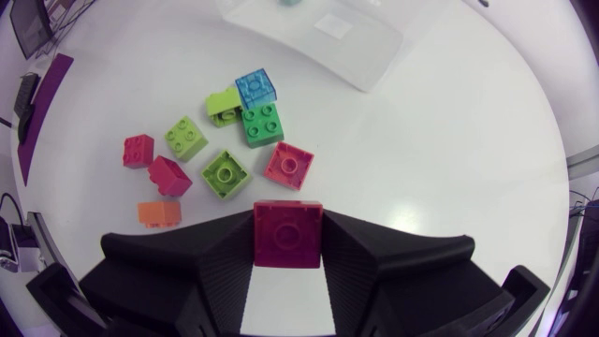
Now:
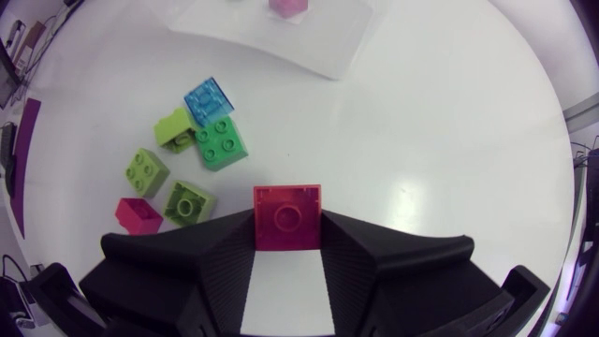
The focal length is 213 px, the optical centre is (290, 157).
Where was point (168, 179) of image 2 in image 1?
[206, 148]
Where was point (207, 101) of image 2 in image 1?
[256, 87]
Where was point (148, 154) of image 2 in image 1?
[191, 123]
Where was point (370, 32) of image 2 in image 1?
[399, 56]
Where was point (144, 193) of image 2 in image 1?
[181, 155]
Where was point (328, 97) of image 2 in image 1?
[357, 105]
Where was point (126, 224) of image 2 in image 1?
[158, 179]
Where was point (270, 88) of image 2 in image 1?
[310, 88]
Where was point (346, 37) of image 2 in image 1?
[378, 58]
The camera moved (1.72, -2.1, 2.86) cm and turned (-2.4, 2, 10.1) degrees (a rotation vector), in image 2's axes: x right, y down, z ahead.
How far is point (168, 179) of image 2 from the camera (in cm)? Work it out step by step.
Same point in image 1: (206, 148)
Lens distortion: too large to triangulate
Depth by eye ≈ 16.8 cm
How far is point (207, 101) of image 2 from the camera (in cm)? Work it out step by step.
Same point in image 1: (256, 87)
Lens distortion: too large to triangulate
Depth by eye ≈ 16.2 cm
